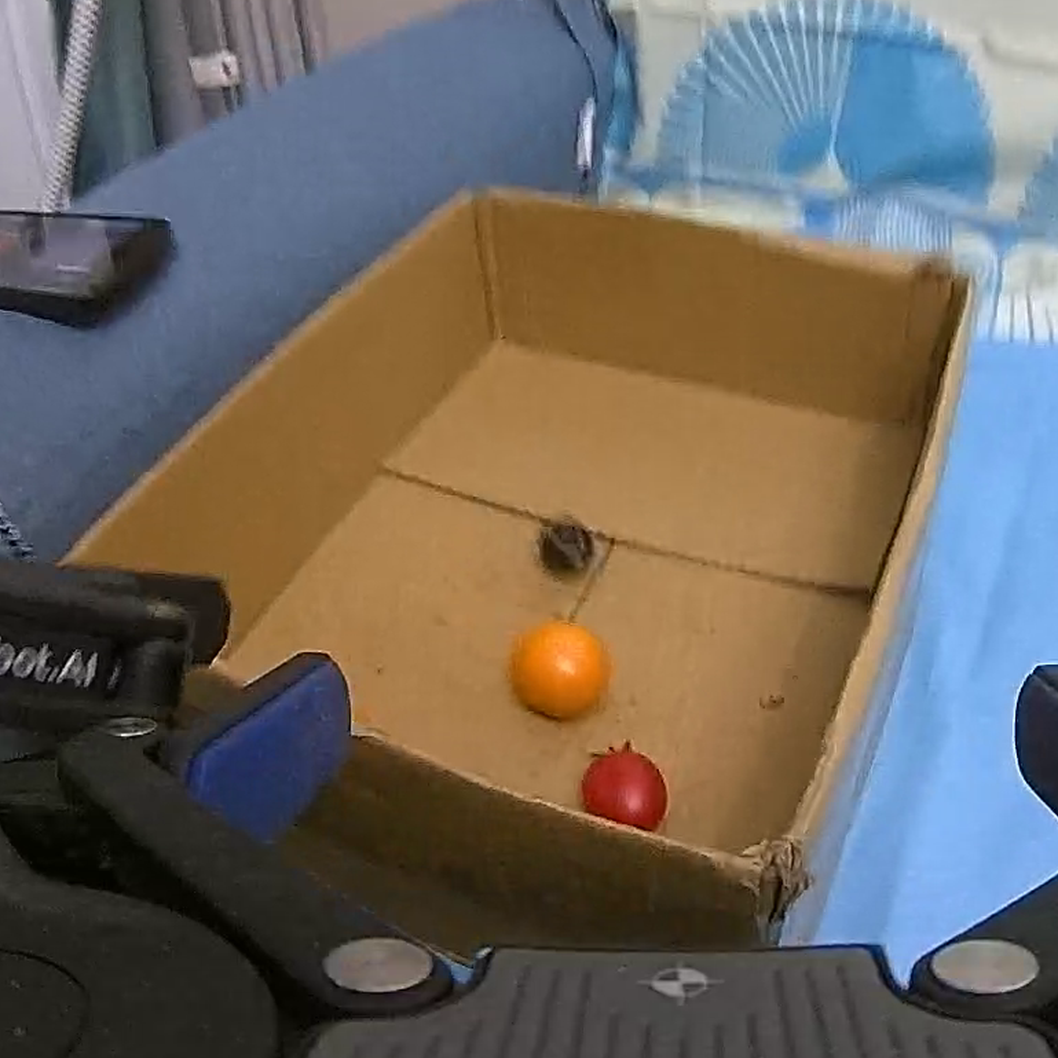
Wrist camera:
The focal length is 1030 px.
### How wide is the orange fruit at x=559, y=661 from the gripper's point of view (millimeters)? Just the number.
40

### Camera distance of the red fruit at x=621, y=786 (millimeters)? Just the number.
351

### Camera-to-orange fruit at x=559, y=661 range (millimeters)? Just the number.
398

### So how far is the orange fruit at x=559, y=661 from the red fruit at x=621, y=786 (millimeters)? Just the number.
65

